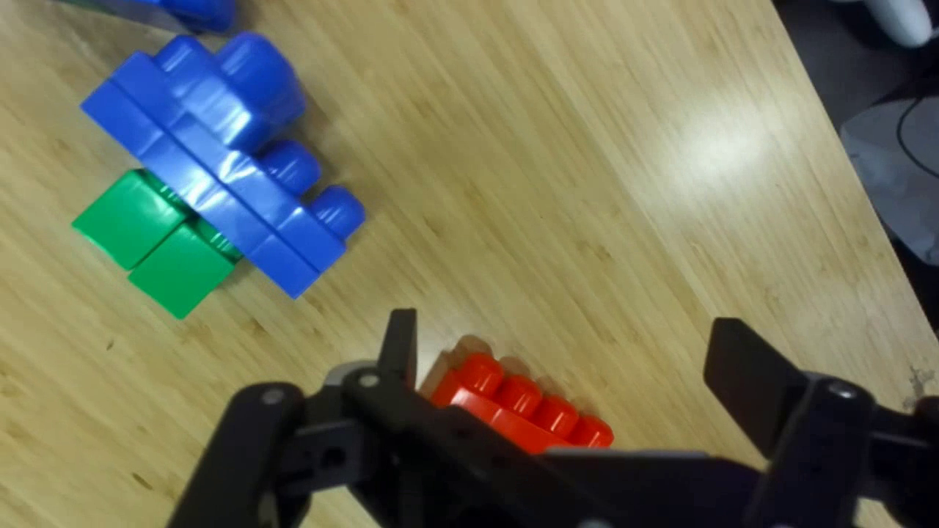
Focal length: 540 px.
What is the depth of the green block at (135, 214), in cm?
23.9
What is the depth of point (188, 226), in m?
0.249
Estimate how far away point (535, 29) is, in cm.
33.2
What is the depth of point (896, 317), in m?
0.437
